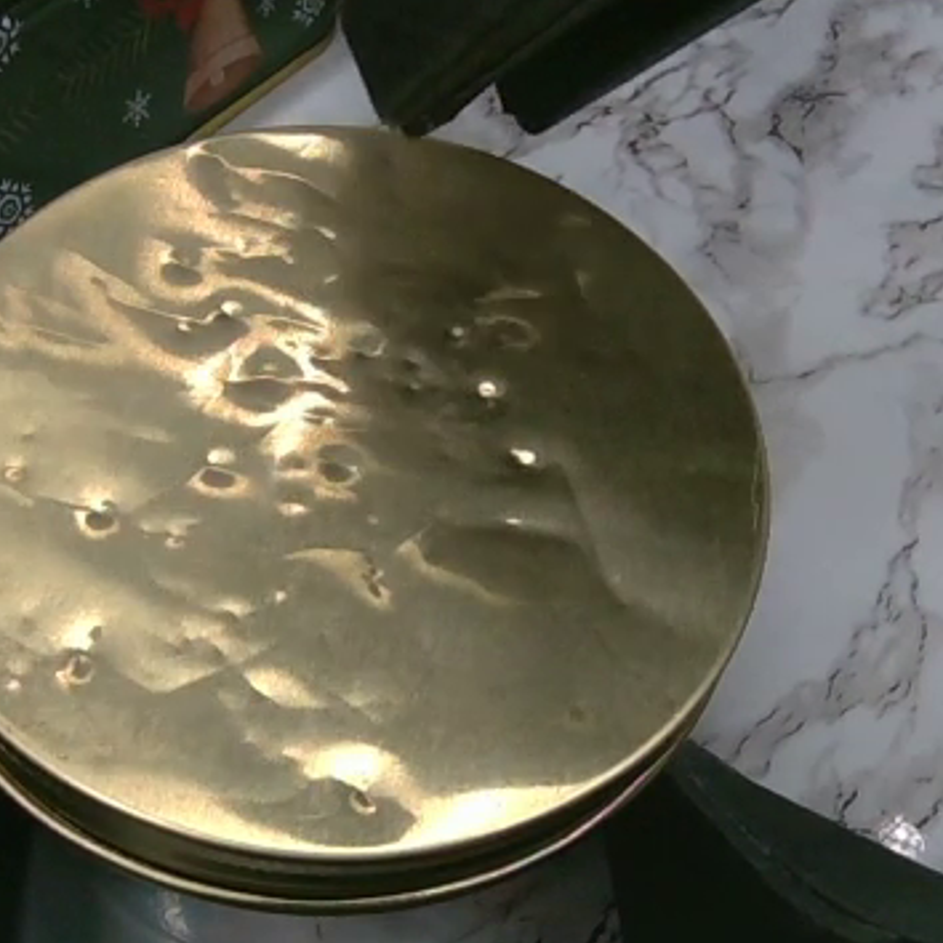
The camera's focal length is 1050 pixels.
How far does the camera sit from the round gold lid? No need to be exact.
9 centimetres.

